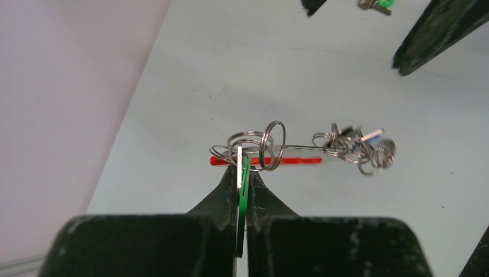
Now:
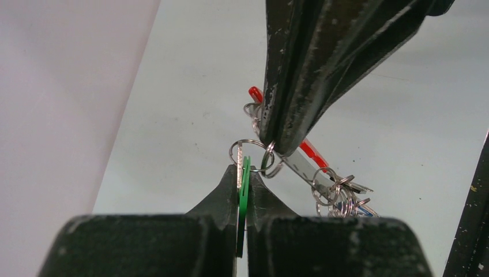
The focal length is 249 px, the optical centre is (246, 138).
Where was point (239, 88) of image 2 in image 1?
[263, 65]
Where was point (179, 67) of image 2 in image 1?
[201, 35]
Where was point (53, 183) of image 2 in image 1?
[67, 141]
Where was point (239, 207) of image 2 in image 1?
on the gripper
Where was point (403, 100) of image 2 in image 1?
[443, 99]
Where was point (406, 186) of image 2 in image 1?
[429, 191]
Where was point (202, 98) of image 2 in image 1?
[222, 72]
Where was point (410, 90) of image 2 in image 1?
[453, 90]
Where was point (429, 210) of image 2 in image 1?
[450, 219]
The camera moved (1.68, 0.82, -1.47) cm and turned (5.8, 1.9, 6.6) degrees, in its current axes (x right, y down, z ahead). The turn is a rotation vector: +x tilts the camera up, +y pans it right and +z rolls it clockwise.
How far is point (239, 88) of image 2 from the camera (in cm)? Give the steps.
Same point in image 1: (263, 65)
Lens distortion: small
Corrected for the turn = (263, 65) rotated by (-5.8, -1.9, -6.6) degrees = (248, 91)
Disparity in x = 248 - 239 = 9 px, too small to triangulate
Depth ~ 48.0 cm
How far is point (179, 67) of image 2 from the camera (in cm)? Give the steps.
Same point in image 1: (201, 35)
Lens distortion: small
Corrected for the turn = (201, 35) rotated by (-5.8, -1.9, -6.6) degrees = (184, 69)
Disparity in x = 184 - 179 = 5 px, too small to triangulate
Depth ~ 57.4 cm
